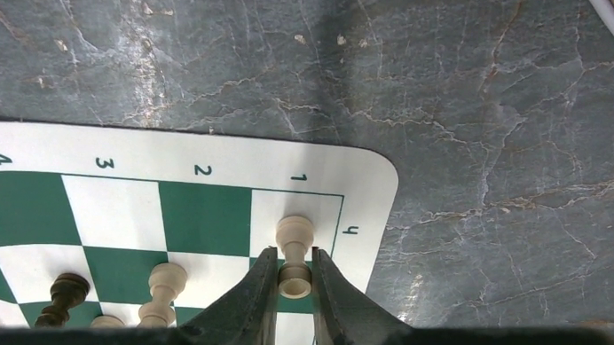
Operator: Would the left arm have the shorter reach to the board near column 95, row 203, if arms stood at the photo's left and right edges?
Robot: Yes.
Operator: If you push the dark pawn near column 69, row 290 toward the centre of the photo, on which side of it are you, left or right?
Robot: Left.
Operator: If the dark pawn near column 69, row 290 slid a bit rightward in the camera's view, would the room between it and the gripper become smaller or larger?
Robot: Smaller.
